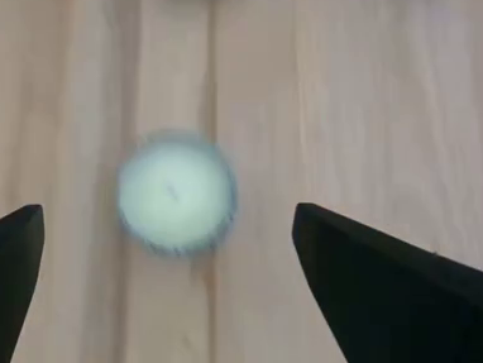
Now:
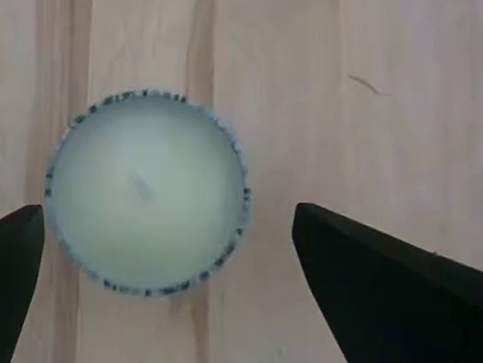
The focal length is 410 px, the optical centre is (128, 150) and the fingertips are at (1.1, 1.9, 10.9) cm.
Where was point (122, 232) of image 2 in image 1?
[160, 215]
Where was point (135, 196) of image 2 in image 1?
[169, 195]
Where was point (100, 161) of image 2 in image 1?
[147, 174]
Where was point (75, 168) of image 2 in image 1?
[132, 179]
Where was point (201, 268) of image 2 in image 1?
[207, 237]
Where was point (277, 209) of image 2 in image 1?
[260, 209]
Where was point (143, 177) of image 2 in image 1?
[173, 184]
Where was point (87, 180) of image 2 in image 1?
[140, 185]
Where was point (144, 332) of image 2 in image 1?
[174, 290]
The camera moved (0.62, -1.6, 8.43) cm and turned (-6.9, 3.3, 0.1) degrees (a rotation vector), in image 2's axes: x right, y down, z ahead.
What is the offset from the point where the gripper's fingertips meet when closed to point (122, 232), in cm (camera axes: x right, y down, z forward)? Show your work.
In image 1: (160, 215)
Lens distortion: small
With the camera's turn undone = (160, 215) rotated by (6.9, -3.3, -0.1) degrees = (136, 165)
Parallax in y = 165 - 232 = -67 px
Pixels from centre = 165 - 150 = 15 px
Depth = (focal length · move down - pixels from centre · move ahead) / parallax = (410 · (-1.6) - 15 · 8.43) / (-67) = (-656 - 126.45) / (-67) = -782.45 / (-67) = 11.7 cm
Right of the camera = (x - centre x) · depth / focal length = (122 - 128) · 11.7 / 410 = -0.2 cm
Down from the camera = (y - centre y) · depth / focal length = (232 - 150) · 11.7 / 410 = 2.3 cm
From the fingertips = (right, down, depth) - fingertips = (-0.2, 2.3, 11.7) - (1.1, 1.9, 10.9) = (-1.3, 0.4, 0.8) cm
Between the fingers? maybe
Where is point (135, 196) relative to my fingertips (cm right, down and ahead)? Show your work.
In image 1: (169, 195)
Lens distortion: small
With the camera's turn undone = (169, 195) rotated by (6.9, -3.3, -0.1) degrees = (145, 145)
Parallax in y = 145 - 196 = -51 px
Pixels from centre = 145 - 150 = -5 px
Depth = (focal length · move down - pixels from centre · move ahead) / parallax = (410 · (-1.6) - (-5) · 8.43) / (-51) = (-656 - (-42.15)) / (-51) = -613.85 / (-51) = 12.0 cm
Right of the camera = (x - centre x) · depth / focal length = (135 - 128) · 12.0 / 410 = 0.2 cm
Down from the camera = (y - centre y) · depth / focal length = (196 - 150) · 12.0 / 410 = 1.3 cm
From the fingertips = (right, down, depth) - fingertips = (0.2, 1.3, 12.0) - (1.1, 1.9, 10.9) = (-0.9, -0.6, 1.1) cm
Between the fingers? maybe
